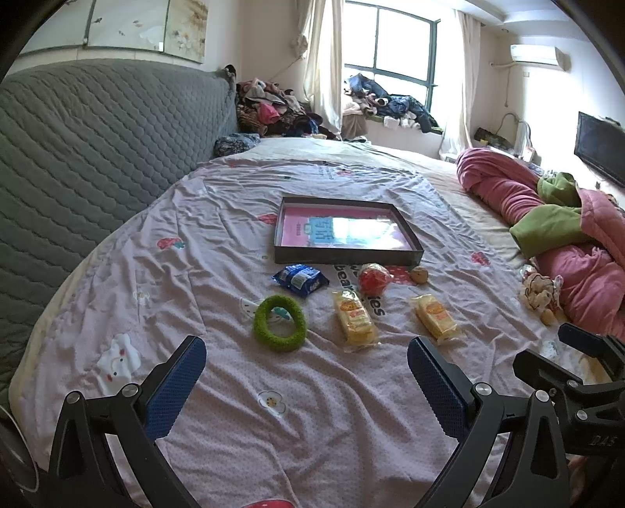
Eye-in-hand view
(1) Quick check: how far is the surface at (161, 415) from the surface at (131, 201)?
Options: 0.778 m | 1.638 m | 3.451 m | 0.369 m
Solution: 0.778 m
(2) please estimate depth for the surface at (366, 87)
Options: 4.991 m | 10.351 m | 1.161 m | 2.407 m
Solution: 2.407 m
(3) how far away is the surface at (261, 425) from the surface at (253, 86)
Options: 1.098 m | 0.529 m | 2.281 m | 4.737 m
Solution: 2.281 m
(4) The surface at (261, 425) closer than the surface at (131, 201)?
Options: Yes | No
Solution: Yes
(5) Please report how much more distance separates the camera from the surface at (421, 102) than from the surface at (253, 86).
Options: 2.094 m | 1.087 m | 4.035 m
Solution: 1.087 m
